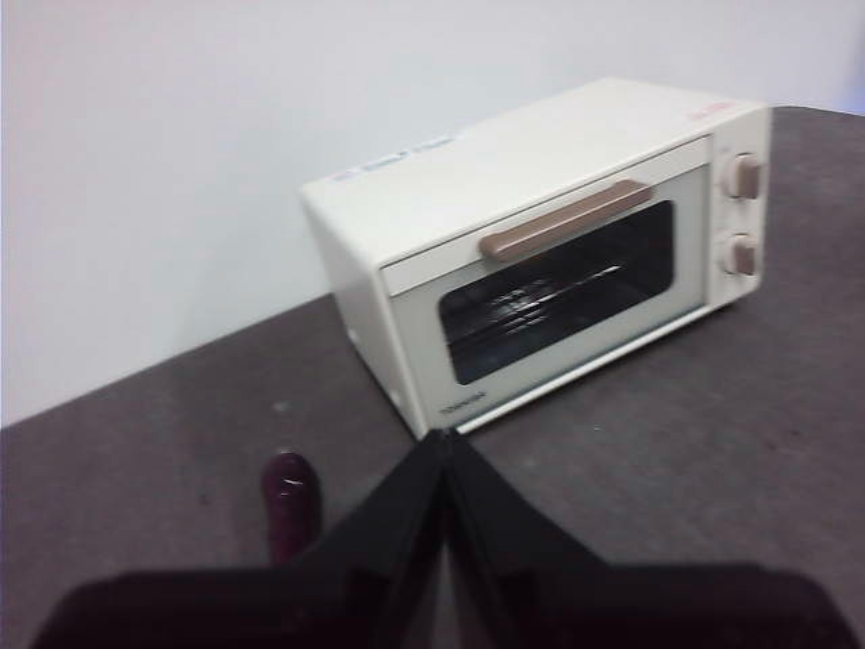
The vertical component of the eggplant at column 291, row 498's offset from the gripper axis, in the wrist image, is 23.0 centimetres down.
Ignoring sideways offset, the oven at column 541, row 244 is ahead of the fingertips along the gripper's pointing direction by 31.5 centimetres.
From the viewpoint of this photo, the eggplant at column 291, row 498 is 49.1 centimetres away.
Centering the tool tip on the oven at column 541, row 244 calls for a sideways translation of 6.8 centimetres right.
